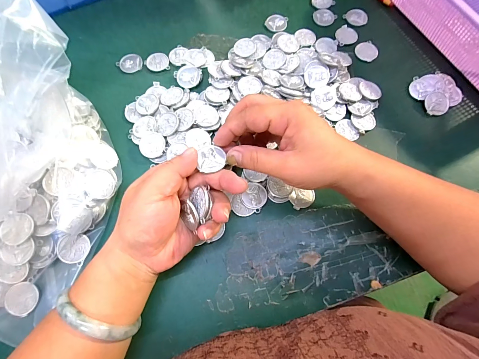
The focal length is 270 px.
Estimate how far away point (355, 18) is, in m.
0.373
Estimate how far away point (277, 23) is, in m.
0.371
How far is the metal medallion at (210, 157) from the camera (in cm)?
23.5
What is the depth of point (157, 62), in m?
0.348
